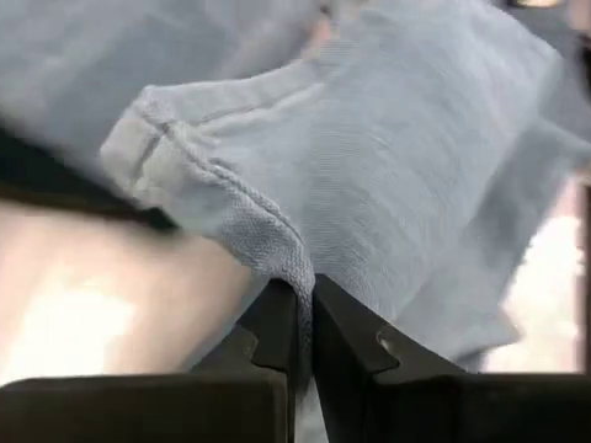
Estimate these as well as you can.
Query: Work out how far the point at <122, 357> is from the camera's viewpoint. Give it in inches. Round it. Answer in JSON.
Result: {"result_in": 11}
Query: Work out how far the point at <217, 319> is from the camera's viewpoint. Give it in inches. Round it. Answer in JSON.
Result: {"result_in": 12}
Query: Work out how far the point at <237, 276> is from the camera's viewpoint. Give it in inches. Round it. Answer in JSON.
Result: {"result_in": 12}
Query: Work out how far the point at <462, 256> is from the camera's viewpoint. Give it in inches. Round it. Answer in JSON.
Result: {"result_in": 14}
Query: Work out how far the point at <397, 385> is from the camera's viewpoint. Give it in inches. Round it. Answer in JSON.
Result: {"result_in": 2}
Query: Work out how far the point at <402, 156> is from the camera's viewpoint. Give it in inches. Round it. Answer in JSON.
Result: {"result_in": 7}
